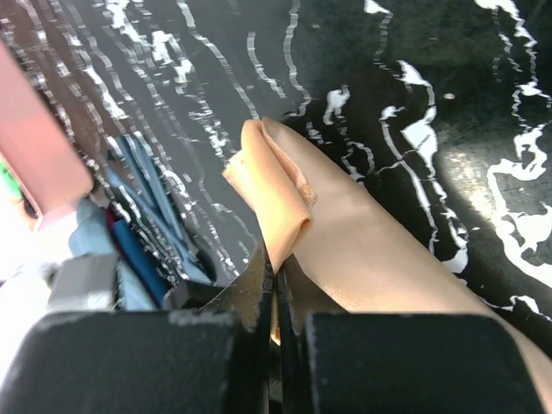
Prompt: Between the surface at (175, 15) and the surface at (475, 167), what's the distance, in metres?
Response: 0.207

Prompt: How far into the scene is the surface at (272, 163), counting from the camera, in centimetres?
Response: 14.2

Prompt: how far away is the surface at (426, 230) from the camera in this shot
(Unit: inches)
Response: 7.3

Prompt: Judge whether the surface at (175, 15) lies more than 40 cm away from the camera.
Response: No.

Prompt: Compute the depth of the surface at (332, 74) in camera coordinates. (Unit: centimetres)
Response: 17.6

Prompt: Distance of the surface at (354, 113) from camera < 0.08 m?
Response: No.

